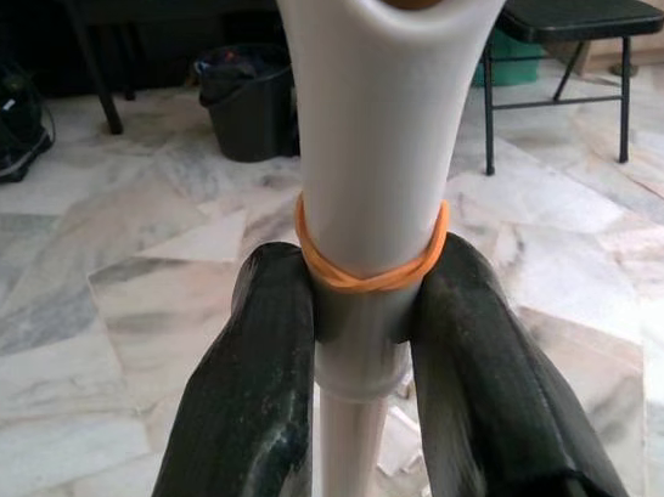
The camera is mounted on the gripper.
| distance camera to point (118, 331) | 1037 millimetres |
| true distance the cream broom handle at (369, 176) to point (67, 422) | 1016 millimetres |
| the cream broom handle at (369, 176) camera distance | 63 millimetres |
| point (148, 429) distance from viewpoint | 884 millimetres |
| point (648, 412) distance to camera | 894 millimetres |
| more remote of point (152, 370) and point (575, 260) | point (575, 260) |
